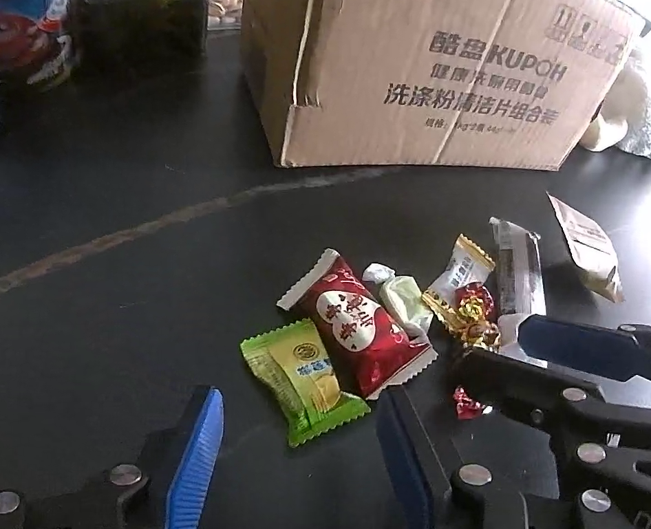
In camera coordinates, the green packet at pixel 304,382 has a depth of 14.6 centimetres.
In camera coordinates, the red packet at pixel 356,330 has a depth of 15.7 centimetres.
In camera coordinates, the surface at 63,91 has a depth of 25.8 centimetres.
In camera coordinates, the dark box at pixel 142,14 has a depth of 26.4 centimetres.
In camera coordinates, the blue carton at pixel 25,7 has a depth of 19.9 centimetres.
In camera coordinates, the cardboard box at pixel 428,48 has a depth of 18.7 centimetres.
